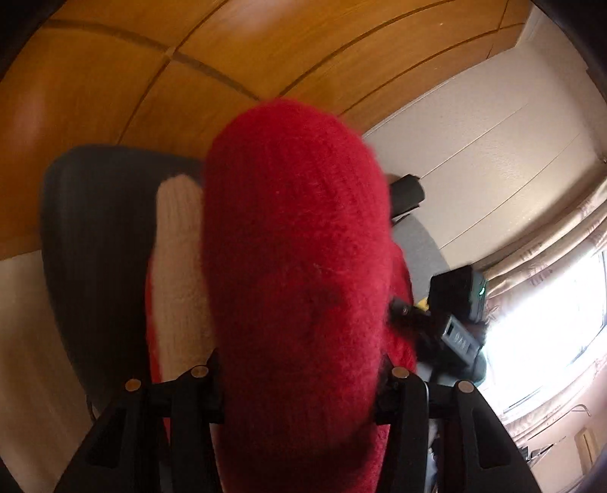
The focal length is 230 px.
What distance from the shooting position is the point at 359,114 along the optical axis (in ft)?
3.098

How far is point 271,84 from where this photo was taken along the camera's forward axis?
54.8 cm

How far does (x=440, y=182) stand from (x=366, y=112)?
551 millimetres

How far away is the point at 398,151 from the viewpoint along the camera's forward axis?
44.21 inches

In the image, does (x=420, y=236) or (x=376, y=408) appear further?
(x=420, y=236)

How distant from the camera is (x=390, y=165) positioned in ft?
3.818

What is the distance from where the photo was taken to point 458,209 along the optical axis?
1.045m

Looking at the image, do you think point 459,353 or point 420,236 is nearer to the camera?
point 459,353

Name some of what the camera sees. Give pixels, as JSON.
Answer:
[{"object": "fuzzy knit garment", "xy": [296, 247]}, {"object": "cream-white ribbed band", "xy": [178, 273]}, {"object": "table", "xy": [87, 235]}, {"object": "curtain", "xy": [549, 265]}]

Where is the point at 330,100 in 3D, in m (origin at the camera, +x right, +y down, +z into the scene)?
(0.128, -0.654, 0.761)

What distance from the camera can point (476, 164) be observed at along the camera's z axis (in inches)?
36.81

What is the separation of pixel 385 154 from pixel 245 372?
4.490 ft

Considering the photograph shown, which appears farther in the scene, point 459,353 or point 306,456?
point 459,353

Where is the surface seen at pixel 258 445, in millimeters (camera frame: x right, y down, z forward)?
(-15, 67, 66)

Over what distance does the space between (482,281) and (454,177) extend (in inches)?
47.67

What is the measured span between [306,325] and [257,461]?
0.059m

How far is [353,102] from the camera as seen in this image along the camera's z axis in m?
0.825

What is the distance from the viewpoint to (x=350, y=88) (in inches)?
28.98
